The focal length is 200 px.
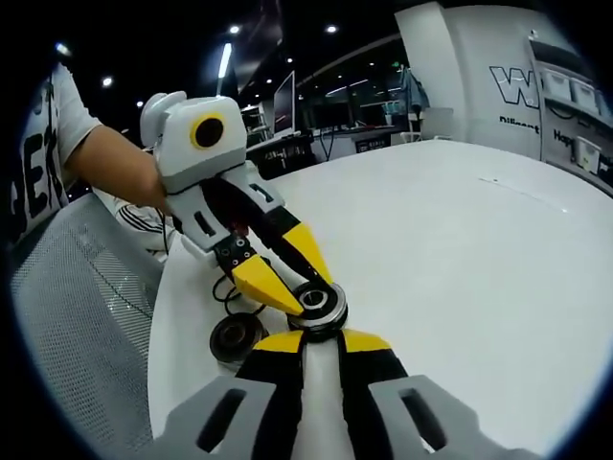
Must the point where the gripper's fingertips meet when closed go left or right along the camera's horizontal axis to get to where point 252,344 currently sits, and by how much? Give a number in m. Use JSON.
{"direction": "left", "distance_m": 0.043}

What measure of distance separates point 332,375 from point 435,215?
216 millimetres

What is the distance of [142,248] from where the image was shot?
239mm

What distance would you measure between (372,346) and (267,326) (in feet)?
0.279

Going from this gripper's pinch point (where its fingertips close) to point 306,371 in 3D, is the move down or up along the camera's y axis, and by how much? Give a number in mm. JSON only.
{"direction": "down", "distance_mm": 19}

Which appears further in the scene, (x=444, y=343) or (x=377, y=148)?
(x=377, y=148)

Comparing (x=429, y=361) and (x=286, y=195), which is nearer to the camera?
(x=429, y=361)

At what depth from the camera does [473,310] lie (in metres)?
0.103

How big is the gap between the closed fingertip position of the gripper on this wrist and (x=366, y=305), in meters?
0.037

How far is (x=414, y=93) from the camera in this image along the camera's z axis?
1.640 metres

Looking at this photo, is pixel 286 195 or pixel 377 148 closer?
pixel 286 195

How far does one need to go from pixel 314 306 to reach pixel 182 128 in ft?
0.485

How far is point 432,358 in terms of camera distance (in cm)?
8.7

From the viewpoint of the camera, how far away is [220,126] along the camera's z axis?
0.123 m

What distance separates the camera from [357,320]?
128 millimetres

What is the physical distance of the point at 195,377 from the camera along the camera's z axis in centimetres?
10.1

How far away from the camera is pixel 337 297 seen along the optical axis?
0.414 feet

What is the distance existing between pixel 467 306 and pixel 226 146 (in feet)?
0.712

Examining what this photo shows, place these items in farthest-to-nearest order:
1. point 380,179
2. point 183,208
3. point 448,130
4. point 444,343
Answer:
point 448,130 → point 380,179 → point 183,208 → point 444,343

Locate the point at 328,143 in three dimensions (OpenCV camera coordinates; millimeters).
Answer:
(139, -1035, 2111)

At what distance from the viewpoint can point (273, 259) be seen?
216mm

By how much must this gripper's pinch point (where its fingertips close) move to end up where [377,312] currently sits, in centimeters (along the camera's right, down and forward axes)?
(3.9, -0.8, 0.3)

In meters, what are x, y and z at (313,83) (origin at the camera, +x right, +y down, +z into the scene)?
(-0.047, -3.627, 3.868)

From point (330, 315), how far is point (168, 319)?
171mm

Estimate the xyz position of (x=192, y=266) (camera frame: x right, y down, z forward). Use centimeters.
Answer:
(-16.8, 4.3, 23.9)

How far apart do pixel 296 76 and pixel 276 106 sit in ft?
0.914

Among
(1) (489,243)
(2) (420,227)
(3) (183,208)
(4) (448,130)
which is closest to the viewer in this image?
(3) (183,208)
